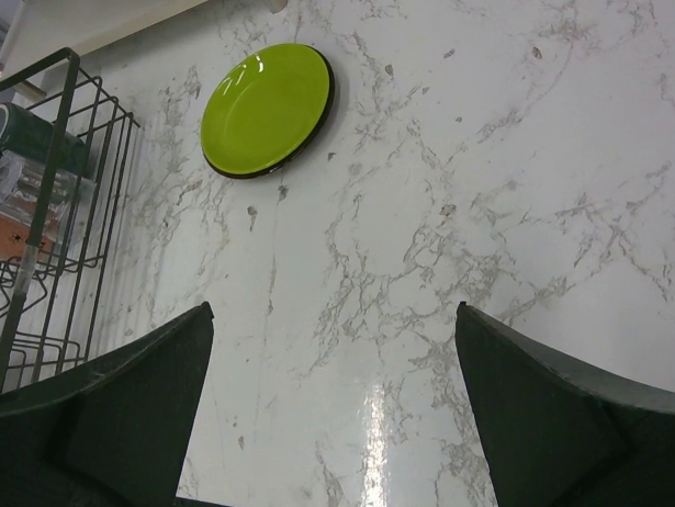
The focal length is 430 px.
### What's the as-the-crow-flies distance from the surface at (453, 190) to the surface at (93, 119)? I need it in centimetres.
~47.3 cm

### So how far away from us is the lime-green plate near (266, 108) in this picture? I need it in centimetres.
~44.6 cm

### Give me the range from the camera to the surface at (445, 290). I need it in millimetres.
~315 mm

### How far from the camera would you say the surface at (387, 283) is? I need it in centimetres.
~33.6 cm

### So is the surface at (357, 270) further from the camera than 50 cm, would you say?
no

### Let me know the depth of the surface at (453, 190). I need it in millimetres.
~339 mm

